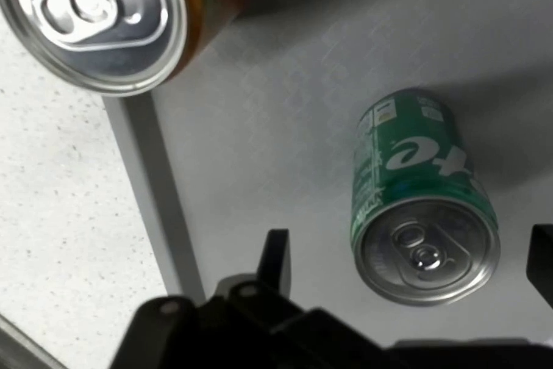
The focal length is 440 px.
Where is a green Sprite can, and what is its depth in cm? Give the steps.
Position in the image: (426, 246)
Edge pixels: (350, 228), (473, 176)
Apparent span = √((473 − 350)² + (228 − 176)²) = 134 px
Actual span ≈ 5.1 cm
Distance from the camera = focal length × actual span ÷ apparent span = 440 × 5.1 ÷ 134 = 16.7 cm
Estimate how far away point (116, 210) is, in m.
0.299
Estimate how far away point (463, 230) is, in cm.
16.1
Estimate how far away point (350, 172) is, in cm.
27.2
